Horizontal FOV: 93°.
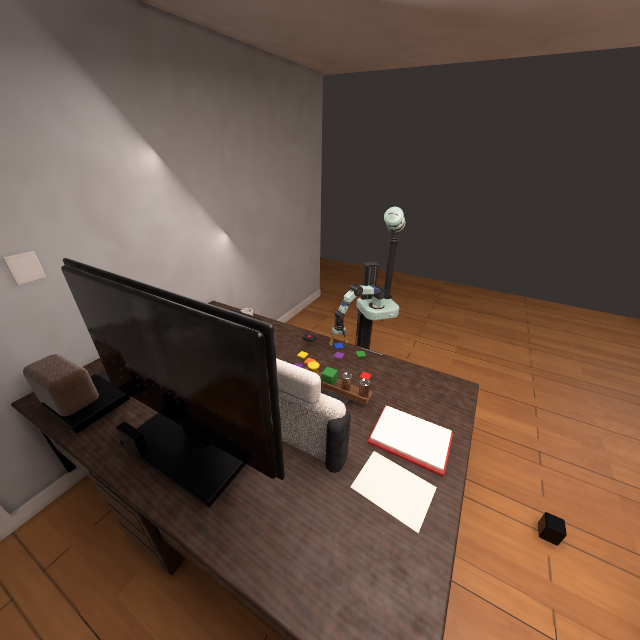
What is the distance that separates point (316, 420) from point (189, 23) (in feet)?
8.625

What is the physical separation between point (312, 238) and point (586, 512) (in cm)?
368.1

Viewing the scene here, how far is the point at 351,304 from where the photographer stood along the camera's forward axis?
4.394 m

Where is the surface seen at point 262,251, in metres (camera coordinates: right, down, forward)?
(-0.620, -0.739, 3.253)

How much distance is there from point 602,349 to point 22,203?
17.219 ft

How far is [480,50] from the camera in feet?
8.188

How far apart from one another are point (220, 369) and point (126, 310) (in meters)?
0.443

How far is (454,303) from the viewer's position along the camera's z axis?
4.471 metres

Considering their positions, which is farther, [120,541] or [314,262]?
[314,262]

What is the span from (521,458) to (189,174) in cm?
327.6

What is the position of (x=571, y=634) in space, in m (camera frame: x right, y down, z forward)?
(1.202, 1.503, 1.441)

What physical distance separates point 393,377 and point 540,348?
2629mm

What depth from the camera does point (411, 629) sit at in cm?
91.4

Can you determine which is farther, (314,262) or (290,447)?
(314,262)

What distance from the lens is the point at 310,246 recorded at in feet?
13.534

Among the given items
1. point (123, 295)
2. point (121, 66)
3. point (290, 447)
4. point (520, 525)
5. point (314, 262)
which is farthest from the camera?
point (314, 262)

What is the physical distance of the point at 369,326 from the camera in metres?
2.460

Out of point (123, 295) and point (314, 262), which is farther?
point (314, 262)

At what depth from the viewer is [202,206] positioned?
2.442 meters

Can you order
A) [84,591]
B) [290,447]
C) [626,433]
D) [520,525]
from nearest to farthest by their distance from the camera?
[290,447] < [84,591] < [520,525] < [626,433]

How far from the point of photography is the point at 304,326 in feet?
12.612

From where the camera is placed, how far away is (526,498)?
199.7 centimetres

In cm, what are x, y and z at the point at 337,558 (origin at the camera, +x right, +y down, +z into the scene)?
(6.2, 84.5, 106.8)
